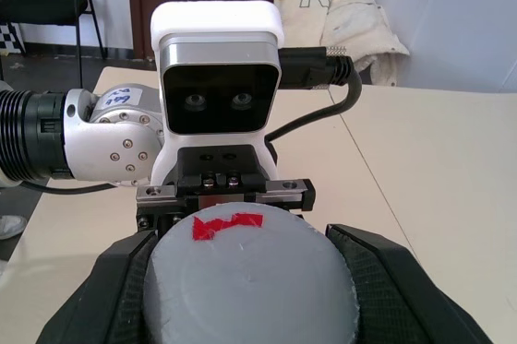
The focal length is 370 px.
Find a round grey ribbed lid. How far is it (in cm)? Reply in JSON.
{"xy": [251, 313], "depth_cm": 7.6}
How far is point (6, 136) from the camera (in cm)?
20.6
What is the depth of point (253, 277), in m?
0.081
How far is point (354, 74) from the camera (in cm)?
15.1
